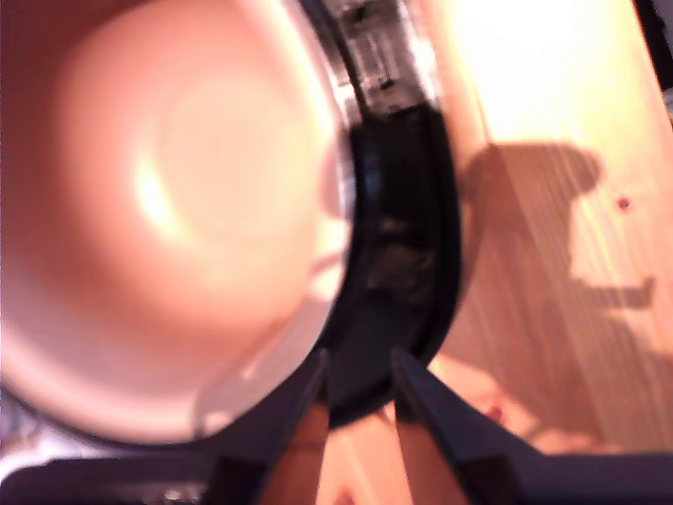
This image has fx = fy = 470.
Operator: If you measured straight from the spot at (446,416) to the spot at (289,457) with a ruler, what would you get? Report lengths in inches. Leave out the unit.
Robot: 1.2
Operator: Where along the depth axis is the spot at (320,361), counting from the camera? Report lengths in inches. Leave out the unit.
Robot: 4.7
Operator: Between the spot at (455,479) and the spot at (448,403), what's the distance? Report lengths in inches. Leave out the unit.
Robot: 0.9
